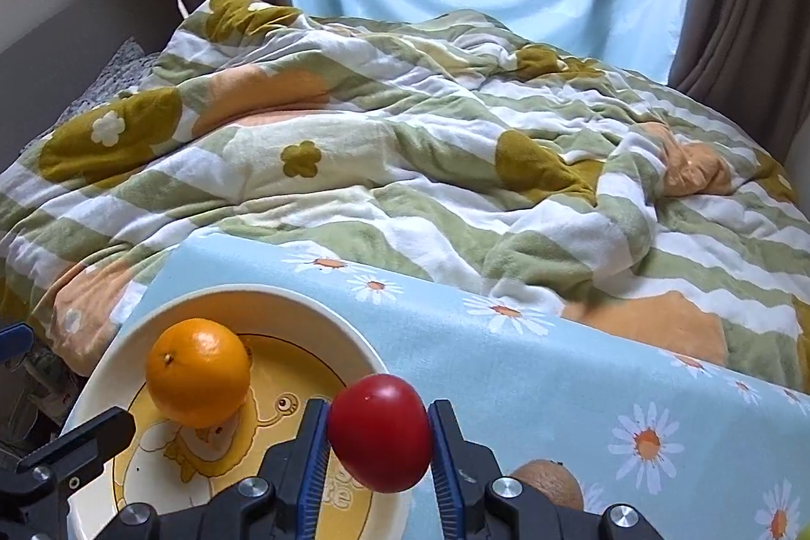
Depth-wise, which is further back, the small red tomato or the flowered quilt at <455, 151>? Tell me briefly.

Probably the flowered quilt.

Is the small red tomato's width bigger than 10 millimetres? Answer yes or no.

yes

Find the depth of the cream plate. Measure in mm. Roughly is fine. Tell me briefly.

222 millimetres or so.

